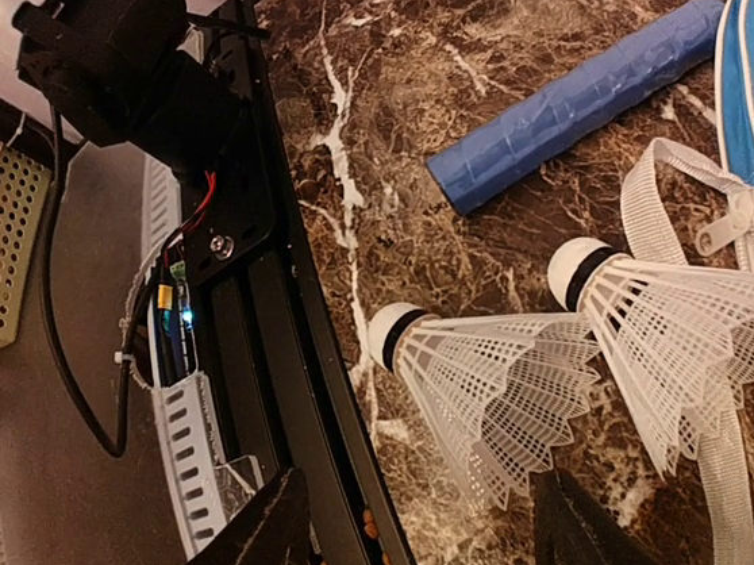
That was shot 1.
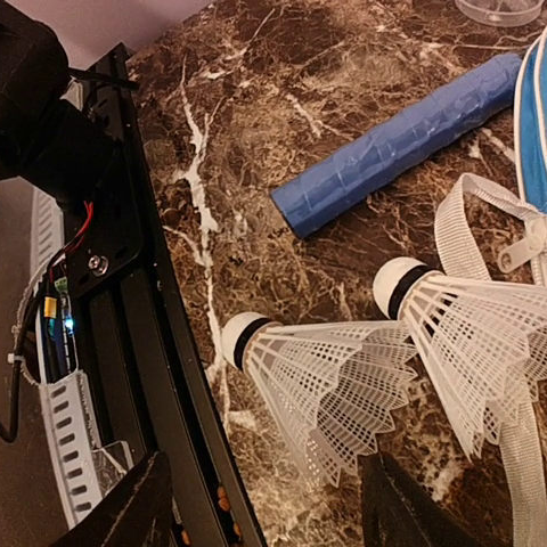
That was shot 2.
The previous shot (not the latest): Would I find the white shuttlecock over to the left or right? right
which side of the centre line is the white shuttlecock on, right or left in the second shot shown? right
